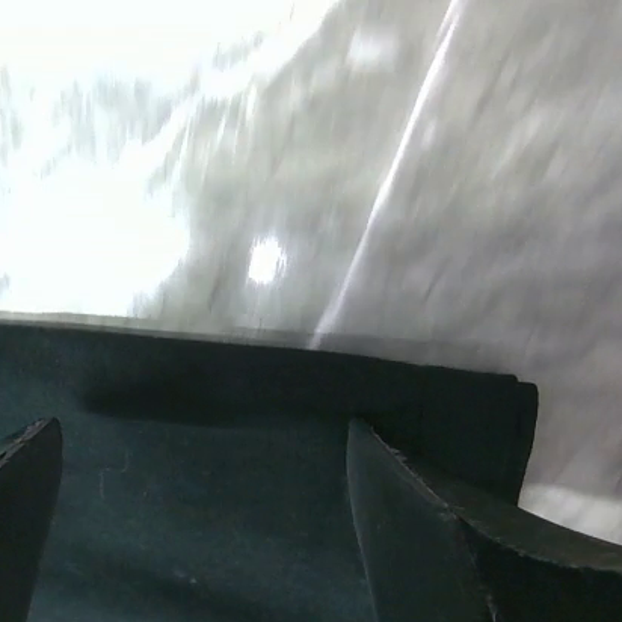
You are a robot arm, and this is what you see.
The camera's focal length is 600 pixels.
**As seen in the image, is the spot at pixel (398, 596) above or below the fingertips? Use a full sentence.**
The spot at pixel (398, 596) appears below the fingertips in the image.

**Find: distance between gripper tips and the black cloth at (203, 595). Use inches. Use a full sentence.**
The straight-line distance between the gripper tips and the black cloth at (203, 595) is 2.9 in.

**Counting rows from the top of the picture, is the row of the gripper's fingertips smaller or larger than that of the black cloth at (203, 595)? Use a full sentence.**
The row number is smaller for the gripper's fingertips.

